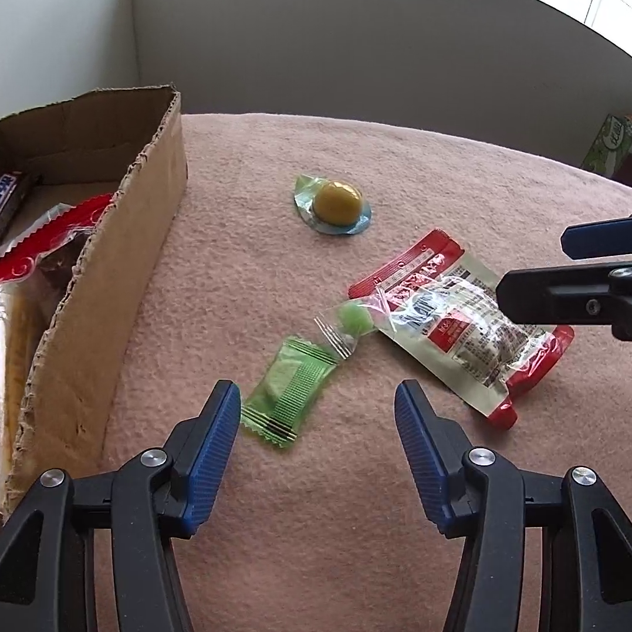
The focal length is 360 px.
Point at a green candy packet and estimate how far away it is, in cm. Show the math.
Location: (273, 411)
Opposite edges: (263, 376), (311, 402)
Span in the image = √((311 − 263)² + (402 − 376)²) = 55 px
True span ≈ 2.1 cm
Distance from the camera = focal length × true span ÷ span in the image = 360 × 2.1 ÷ 55 = 13.7 cm
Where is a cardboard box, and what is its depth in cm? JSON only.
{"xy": [104, 141], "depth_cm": 18.2}
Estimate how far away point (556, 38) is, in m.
0.488
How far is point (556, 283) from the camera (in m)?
0.089
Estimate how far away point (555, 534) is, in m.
0.056
